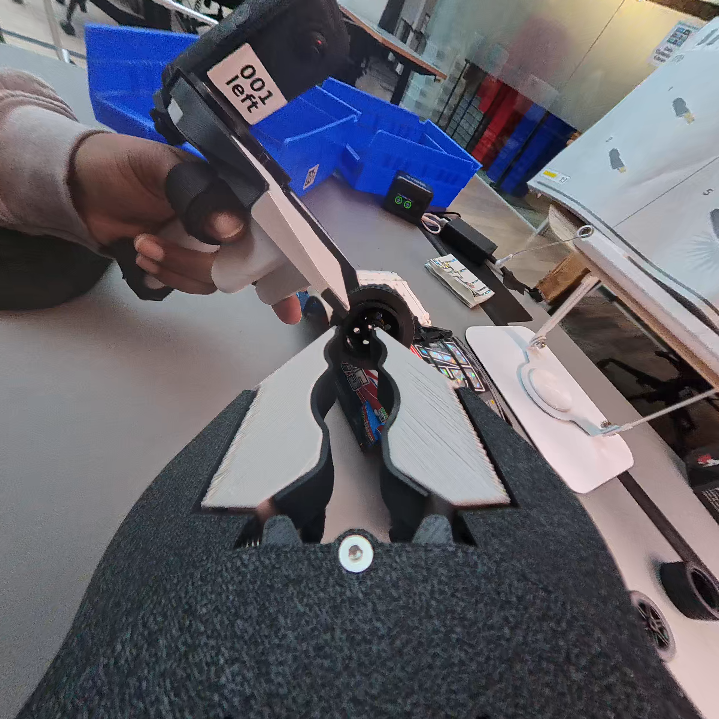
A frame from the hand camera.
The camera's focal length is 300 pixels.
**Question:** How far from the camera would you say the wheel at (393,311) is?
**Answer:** 0.145 m

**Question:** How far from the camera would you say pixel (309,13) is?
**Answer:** 0.158 m

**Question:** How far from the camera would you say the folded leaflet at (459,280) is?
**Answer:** 0.464 m

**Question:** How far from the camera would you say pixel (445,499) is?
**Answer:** 0.064 m

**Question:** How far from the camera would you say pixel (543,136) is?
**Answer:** 3.726 m

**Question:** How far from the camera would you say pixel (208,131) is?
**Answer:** 0.135 m

